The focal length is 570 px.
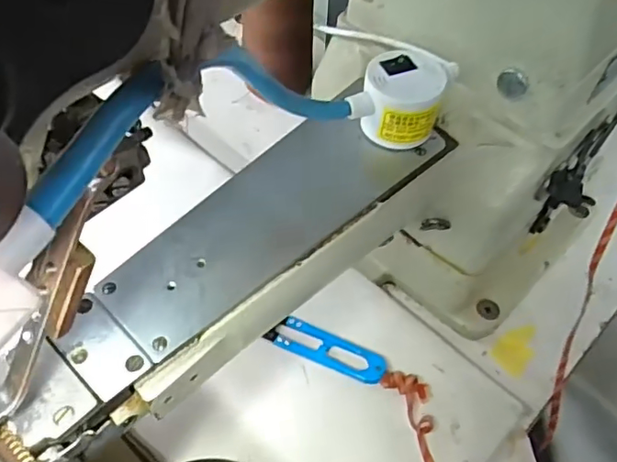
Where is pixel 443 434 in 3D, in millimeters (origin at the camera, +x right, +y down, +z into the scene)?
(78, 117, 325)

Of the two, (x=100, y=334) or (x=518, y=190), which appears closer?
(x=100, y=334)

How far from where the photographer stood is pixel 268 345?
13.92 inches

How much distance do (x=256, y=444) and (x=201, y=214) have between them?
0.502 ft

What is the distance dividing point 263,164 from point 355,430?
0.543 ft

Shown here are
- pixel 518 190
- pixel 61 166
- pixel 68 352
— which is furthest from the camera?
pixel 518 190

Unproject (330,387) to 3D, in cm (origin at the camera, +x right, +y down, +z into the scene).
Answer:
(1.3, 9.4, 34.0)

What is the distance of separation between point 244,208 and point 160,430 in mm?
158

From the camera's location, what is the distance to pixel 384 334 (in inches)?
14.22

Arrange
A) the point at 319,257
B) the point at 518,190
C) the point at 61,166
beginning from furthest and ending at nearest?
the point at 518,190 → the point at 319,257 → the point at 61,166

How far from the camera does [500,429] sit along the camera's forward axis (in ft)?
1.073

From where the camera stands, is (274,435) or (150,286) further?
(274,435)

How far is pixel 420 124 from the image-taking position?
0.841 ft

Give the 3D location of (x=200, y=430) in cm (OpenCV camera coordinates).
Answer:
(-6.2, 11.5, 32.8)

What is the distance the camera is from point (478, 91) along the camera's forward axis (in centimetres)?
27.7

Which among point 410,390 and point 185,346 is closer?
point 185,346

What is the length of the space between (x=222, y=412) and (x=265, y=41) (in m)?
0.286

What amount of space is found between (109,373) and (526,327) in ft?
0.939

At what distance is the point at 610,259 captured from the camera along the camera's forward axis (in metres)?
0.410

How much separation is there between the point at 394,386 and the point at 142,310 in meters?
0.171

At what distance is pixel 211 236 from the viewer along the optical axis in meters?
0.238

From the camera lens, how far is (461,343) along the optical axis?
1.255 feet

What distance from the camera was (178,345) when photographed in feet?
0.700
